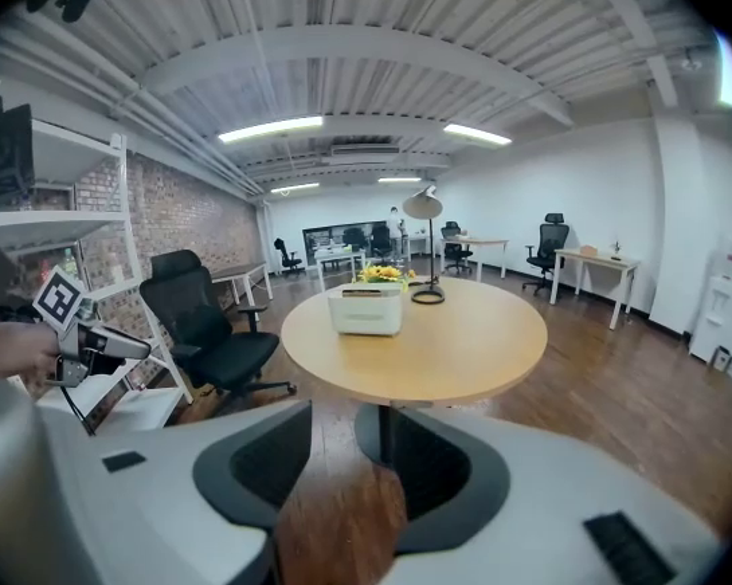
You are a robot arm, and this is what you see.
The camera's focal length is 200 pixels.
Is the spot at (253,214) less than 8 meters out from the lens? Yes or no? yes
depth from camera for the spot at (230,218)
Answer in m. 3.605 meters
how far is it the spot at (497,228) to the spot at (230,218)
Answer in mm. 5626 millimeters
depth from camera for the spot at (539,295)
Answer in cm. 266.4 centimeters
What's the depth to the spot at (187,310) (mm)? 997 millimeters
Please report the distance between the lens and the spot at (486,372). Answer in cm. 37.8 centimeters
